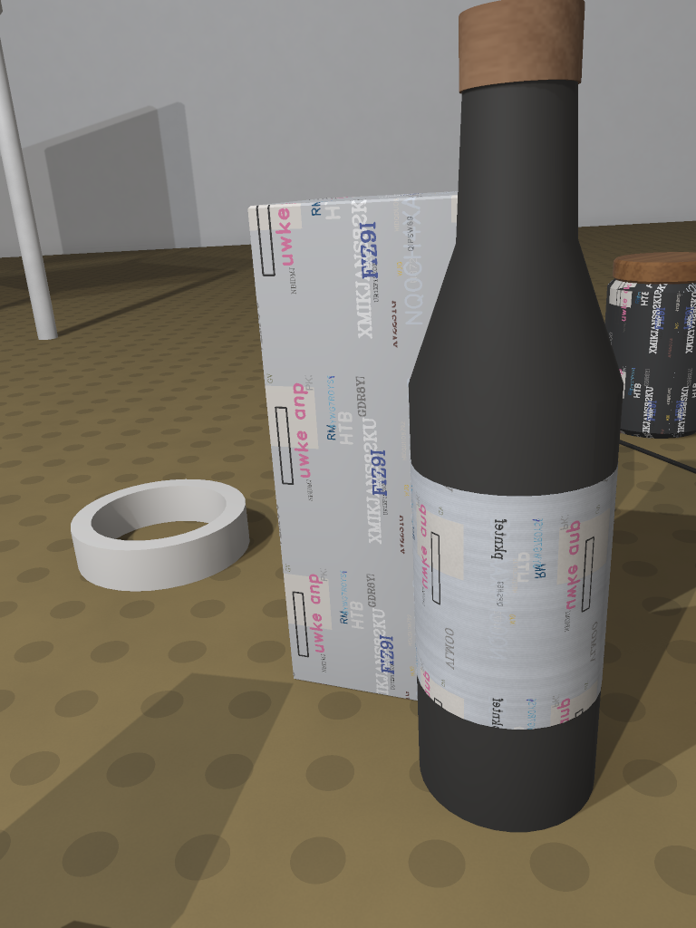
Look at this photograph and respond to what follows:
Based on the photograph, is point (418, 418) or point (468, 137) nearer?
point (468, 137)

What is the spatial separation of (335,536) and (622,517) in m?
0.23

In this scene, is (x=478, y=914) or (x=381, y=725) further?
(x=381, y=725)

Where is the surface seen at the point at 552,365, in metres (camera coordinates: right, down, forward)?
(0.051, -0.025, 0.188)

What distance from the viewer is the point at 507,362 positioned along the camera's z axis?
7.41 inches

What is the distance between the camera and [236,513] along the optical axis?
42.1cm

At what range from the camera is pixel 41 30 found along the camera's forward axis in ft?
8.56

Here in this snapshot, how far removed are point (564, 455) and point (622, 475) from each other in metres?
0.34

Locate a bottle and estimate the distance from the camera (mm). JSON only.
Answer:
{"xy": [514, 445], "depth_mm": 191}

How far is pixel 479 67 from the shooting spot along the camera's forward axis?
0.18 metres

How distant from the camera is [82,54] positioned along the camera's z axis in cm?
262.7

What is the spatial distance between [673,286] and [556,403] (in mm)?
396

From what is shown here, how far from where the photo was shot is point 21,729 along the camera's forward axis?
0.970 feet

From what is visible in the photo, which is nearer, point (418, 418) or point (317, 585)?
point (418, 418)

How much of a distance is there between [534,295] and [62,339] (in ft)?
3.46

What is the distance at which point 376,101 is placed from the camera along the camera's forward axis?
260.4 centimetres

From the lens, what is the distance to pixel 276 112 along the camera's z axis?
2.64 meters

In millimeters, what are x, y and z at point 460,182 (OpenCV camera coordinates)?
(29, -73, 195)
